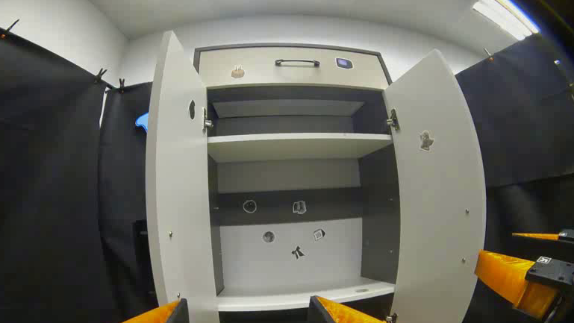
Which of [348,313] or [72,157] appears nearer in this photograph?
[348,313]

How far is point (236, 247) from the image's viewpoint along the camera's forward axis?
2.199 ft

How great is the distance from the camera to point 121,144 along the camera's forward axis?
953mm

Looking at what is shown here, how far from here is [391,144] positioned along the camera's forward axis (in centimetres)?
62.3

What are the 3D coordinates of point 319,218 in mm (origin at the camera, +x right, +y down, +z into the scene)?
(105, 201, 733)

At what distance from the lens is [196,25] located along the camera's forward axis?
70.86 inches

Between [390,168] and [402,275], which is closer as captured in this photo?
[402,275]

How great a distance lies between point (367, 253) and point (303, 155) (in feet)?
1.324

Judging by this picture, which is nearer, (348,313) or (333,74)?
(348,313)

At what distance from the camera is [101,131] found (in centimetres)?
92.6

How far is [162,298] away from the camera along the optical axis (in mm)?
210

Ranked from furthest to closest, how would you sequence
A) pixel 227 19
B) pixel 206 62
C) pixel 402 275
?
pixel 227 19 > pixel 206 62 > pixel 402 275

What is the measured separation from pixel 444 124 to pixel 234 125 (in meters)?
0.627

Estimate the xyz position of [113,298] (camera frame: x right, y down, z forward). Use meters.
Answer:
(-0.774, 0.675, 0.691)

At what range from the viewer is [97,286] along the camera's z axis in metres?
0.618

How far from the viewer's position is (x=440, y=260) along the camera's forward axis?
369 mm

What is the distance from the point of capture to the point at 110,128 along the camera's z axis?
0.948 meters

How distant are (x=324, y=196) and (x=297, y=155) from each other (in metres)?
0.175

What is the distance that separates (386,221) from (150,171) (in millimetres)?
595

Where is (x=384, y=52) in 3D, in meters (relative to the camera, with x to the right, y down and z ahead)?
(0.986, -1.249, 1.998)

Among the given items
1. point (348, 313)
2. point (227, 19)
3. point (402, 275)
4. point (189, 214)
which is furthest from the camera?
point (227, 19)

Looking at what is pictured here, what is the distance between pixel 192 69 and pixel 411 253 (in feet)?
2.213

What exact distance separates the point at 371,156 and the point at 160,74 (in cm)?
62.7
